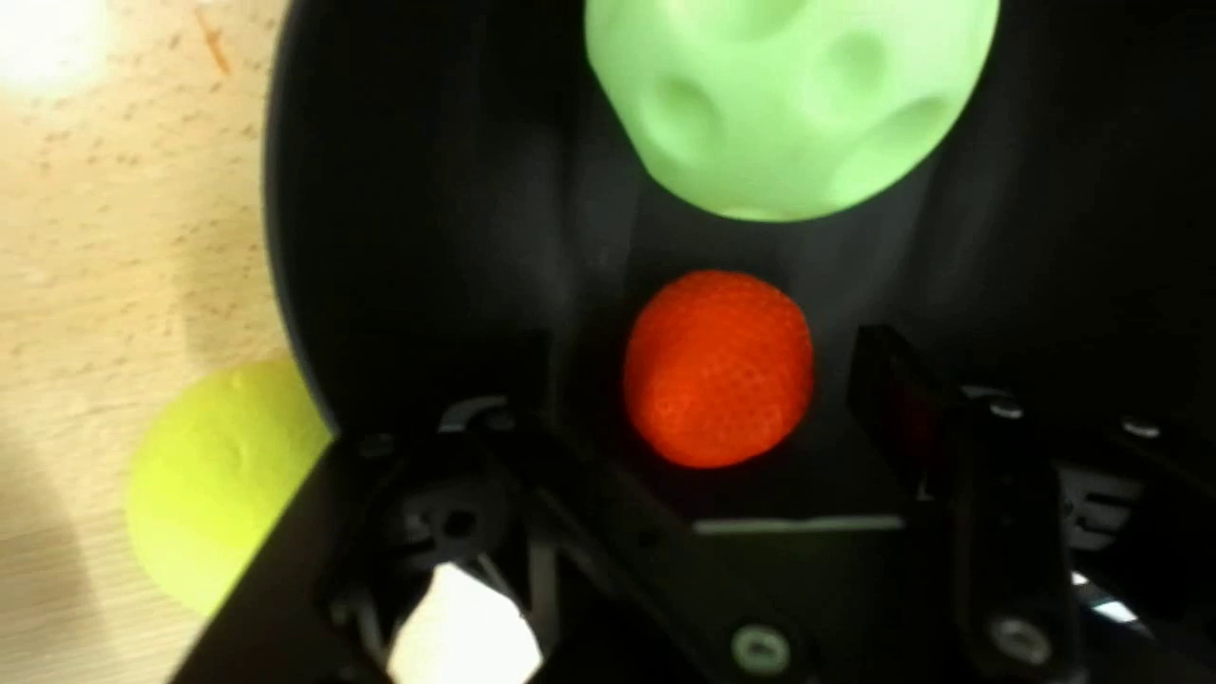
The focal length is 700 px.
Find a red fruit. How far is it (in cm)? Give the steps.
Position in the image: (720, 368)
Opposite edges: (718, 270), (718, 467)
Apparent size = 467 − 270 = 197 px
True size ≈ 4.3 cm
Distance = focal length × true size / apparent size = 700 × 4.3 / 197 = 15.3 cm
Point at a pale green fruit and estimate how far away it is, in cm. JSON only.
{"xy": [788, 104], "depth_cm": 9.5}
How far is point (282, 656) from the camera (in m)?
0.072
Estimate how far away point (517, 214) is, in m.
0.155
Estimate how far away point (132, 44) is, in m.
0.143
